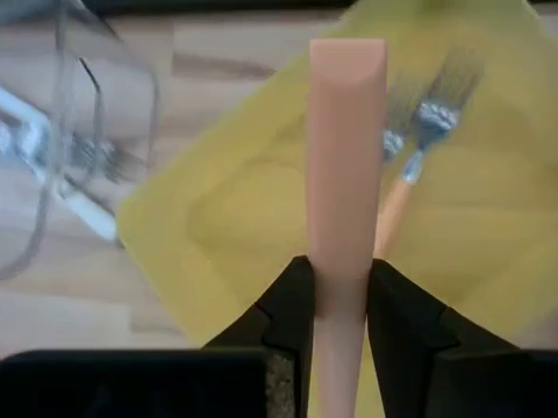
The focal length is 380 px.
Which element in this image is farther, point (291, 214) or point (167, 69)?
point (167, 69)

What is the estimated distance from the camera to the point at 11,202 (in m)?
0.327

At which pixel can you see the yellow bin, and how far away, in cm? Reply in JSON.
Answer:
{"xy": [508, 232], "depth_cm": 23.3}

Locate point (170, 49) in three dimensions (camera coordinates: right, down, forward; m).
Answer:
(-0.083, -0.123, 0.295)

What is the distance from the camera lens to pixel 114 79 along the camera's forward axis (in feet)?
1.004

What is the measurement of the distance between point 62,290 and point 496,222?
333mm

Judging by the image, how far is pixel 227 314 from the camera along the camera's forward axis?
0.280 metres

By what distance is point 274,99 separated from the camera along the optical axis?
27.2 centimetres

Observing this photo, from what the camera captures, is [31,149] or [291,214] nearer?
[291,214]

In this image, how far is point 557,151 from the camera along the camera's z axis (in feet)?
0.740

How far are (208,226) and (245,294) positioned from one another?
0.057 m

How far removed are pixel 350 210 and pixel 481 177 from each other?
190 mm

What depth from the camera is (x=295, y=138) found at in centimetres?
26.8

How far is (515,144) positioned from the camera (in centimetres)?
23.3

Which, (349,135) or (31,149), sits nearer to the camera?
(349,135)

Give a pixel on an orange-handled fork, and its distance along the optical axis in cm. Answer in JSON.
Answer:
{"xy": [342, 174], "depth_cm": 8.7}

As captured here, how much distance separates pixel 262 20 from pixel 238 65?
3.6 cm

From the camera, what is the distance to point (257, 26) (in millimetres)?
276

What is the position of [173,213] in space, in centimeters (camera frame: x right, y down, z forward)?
(-7.9, 0.3, 29.0)
